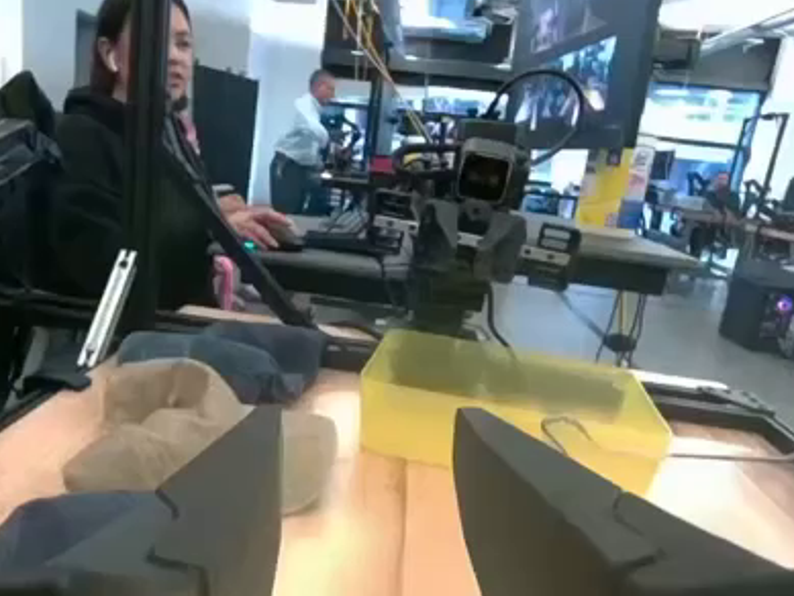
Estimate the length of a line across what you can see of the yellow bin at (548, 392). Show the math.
Physical span ≈ 24.4 cm
Opposite edges: (362, 388), (670, 436)
Apparent span = √((670 - 362)² + (436 - 388)²) = 312 px
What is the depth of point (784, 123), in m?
4.542
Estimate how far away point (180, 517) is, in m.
0.067
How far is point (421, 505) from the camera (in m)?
0.502
